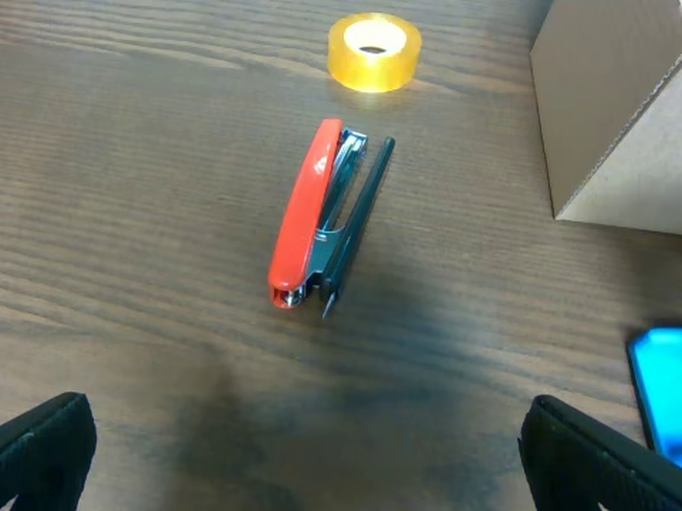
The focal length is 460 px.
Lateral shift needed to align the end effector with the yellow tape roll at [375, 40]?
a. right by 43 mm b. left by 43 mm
a
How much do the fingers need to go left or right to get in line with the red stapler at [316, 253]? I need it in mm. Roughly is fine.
Right by 5 mm.
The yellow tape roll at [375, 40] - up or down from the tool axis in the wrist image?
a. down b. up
b
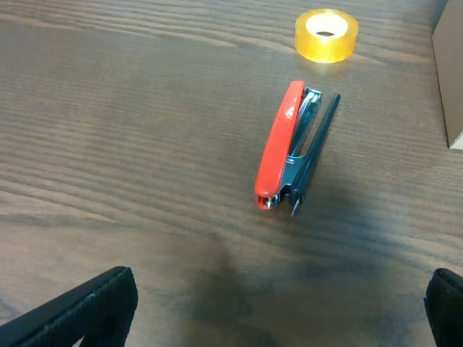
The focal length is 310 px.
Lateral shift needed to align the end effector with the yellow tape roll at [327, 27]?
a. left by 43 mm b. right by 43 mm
b
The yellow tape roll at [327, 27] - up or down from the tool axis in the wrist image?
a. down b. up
b
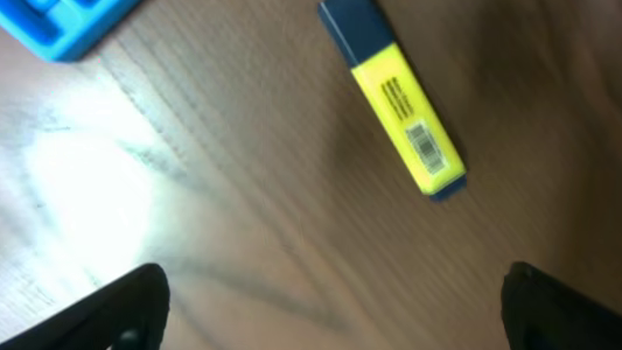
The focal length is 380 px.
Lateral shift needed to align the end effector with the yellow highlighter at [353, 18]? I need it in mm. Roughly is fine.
Right by 9 mm.
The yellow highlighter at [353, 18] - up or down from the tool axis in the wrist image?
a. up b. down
a
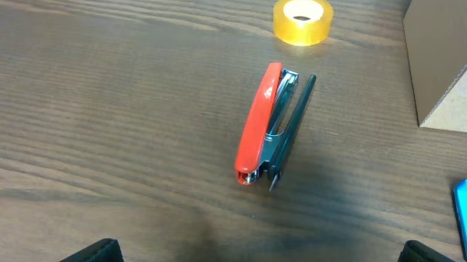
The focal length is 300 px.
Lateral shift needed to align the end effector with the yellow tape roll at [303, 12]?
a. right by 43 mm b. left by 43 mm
a
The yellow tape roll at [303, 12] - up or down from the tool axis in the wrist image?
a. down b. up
b
